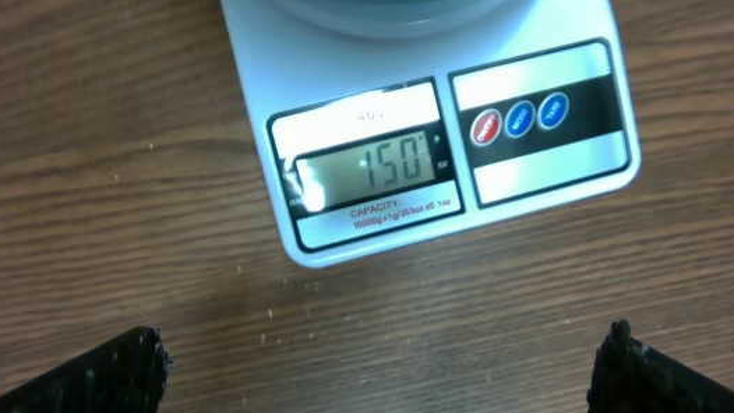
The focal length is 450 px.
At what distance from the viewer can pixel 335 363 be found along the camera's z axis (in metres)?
0.195

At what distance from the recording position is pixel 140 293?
19.5 centimetres

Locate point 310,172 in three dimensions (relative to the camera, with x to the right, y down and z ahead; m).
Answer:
(-0.022, -0.014, 0.179)

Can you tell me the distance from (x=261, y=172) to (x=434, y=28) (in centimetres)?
9.3

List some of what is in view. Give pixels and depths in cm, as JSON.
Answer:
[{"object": "scale", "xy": [551, 182], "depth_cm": 18.2}]

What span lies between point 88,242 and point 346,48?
135 millimetres

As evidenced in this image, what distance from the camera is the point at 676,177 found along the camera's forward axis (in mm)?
198

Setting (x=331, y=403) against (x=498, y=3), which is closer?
(x=498, y=3)

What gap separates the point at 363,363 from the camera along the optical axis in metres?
0.195

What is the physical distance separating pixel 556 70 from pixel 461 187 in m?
0.061

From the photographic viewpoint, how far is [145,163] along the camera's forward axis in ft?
0.644

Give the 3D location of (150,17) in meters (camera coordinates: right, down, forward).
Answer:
(-0.094, -0.082, 0.198)

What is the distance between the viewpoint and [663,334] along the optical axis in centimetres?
19.7

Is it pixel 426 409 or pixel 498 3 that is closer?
pixel 498 3

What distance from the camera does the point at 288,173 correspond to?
0.587ft

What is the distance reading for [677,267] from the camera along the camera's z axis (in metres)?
0.197
